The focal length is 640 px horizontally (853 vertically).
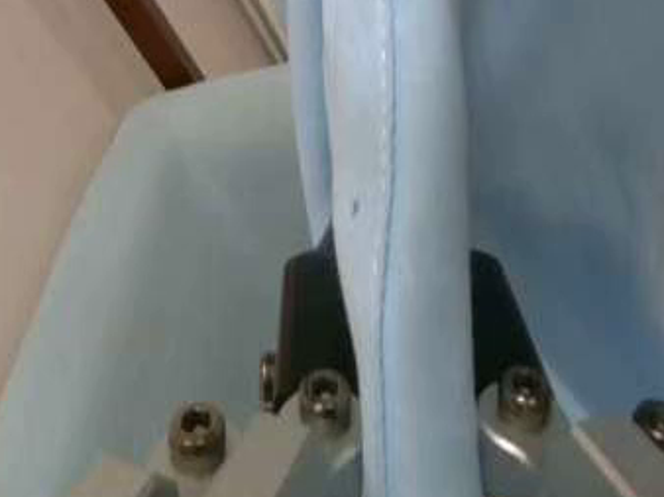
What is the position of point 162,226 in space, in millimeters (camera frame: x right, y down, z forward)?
(-176, -17, 654)

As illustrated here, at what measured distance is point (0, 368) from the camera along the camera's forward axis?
57.8cm

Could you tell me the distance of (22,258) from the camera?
63.2 centimetres

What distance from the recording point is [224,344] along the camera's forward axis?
2.203ft

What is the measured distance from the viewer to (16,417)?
52.8 cm

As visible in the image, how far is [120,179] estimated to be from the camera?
677mm

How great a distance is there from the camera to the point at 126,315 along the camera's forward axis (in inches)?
23.26

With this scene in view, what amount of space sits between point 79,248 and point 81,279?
0.036 m

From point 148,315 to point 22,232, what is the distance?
0.156 meters

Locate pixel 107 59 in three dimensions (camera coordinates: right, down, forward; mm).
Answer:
(-291, -182, 814)

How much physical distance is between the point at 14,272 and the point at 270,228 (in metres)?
0.273

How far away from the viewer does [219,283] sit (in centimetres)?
69.1

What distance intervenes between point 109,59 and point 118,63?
0.49 inches

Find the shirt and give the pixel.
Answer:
(578, 69)

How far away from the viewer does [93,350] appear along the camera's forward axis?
56.2 centimetres
